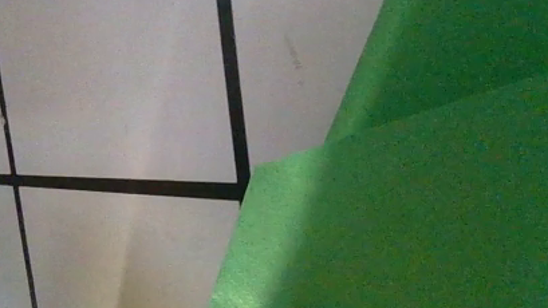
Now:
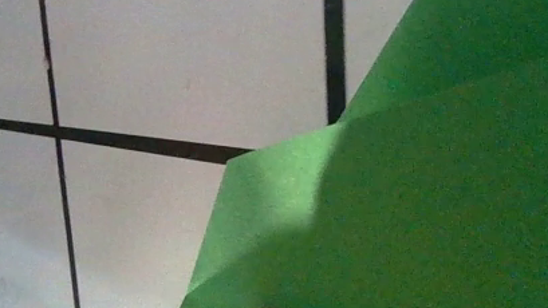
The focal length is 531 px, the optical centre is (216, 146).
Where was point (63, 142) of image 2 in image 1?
[21, 189]
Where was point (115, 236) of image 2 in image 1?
[72, 271]
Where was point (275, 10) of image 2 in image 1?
[190, 70]
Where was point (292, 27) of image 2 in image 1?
[204, 83]
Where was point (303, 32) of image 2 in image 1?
[212, 87]
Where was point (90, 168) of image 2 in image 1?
[46, 211]
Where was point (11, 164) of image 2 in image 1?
out of view
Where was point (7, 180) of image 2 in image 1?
out of view
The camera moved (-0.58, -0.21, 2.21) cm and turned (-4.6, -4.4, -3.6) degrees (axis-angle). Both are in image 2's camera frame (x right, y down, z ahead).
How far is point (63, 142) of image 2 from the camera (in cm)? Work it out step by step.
In image 1: (21, 189)
Lens distortion: small
With the camera's turn undone = (21, 189) rotated by (4.6, 4.4, 3.6) degrees = (66, 135)
Shift in y = 135 - 142 = -7 px, too small to triangulate
Estimated depth: about 15.9 cm
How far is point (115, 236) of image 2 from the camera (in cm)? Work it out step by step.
In image 1: (72, 271)
Lens distortion: small
With the camera's turn undone = (72, 271) rotated by (4.6, 4.4, 3.6) degrees = (111, 217)
Shift in y = 217 - 236 = -19 px
Pixels from centre = 217 - 146 = 71 px
Depth = (focal length * move down - pixels from centre * move ahead) / shift = (531 * (-0.21) - 71 * 2.21) / (-19) = (-111.51 - 156.91) / (-19) = -268.42 / (-19) = 14.1 cm
